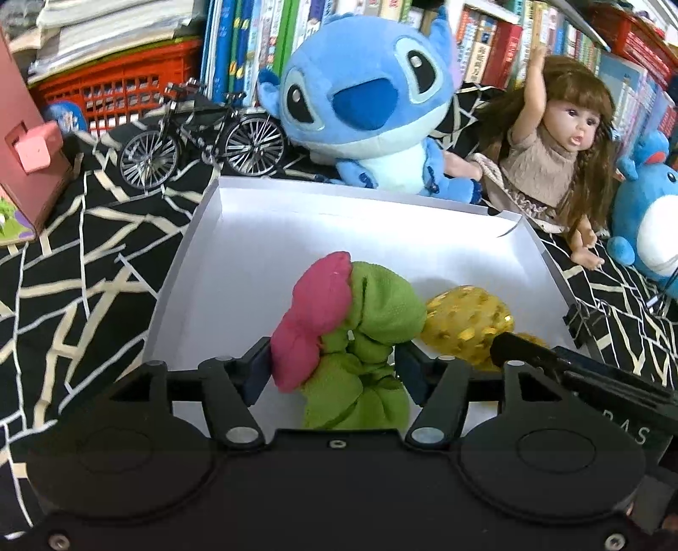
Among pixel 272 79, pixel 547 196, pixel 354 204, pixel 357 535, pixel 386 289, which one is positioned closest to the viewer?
pixel 357 535

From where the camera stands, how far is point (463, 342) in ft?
0.57

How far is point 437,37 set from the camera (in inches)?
9.11

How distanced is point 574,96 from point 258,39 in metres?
0.33

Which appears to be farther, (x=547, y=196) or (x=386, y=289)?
(x=547, y=196)

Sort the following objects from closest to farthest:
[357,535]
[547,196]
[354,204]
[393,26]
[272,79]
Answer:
[357,535] < [393,26] < [354,204] < [272,79] < [547,196]

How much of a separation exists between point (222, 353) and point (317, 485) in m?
0.14

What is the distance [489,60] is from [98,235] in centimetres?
48.1

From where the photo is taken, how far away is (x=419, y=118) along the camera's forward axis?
22.1 cm

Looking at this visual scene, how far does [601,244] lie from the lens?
0.37 m

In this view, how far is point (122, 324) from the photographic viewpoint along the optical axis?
0.17m

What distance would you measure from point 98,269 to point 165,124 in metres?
0.15

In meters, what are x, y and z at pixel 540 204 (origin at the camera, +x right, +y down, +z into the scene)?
(0.250, -0.078, 0.326)

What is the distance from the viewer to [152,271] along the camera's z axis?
8.12 inches

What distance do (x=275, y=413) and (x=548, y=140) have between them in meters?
0.37

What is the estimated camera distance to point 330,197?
0.26 m

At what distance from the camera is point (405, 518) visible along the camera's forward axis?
37 mm

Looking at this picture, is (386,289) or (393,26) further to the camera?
(393,26)

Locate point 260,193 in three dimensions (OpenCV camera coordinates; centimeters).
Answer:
(-6.3, -6.2, 25.3)

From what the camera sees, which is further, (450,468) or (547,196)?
(547,196)

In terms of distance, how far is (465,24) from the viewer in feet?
0.91

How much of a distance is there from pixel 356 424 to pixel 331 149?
0.21 metres

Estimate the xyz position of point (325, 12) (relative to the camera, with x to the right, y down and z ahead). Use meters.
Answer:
(-0.012, -0.272, 0.256)
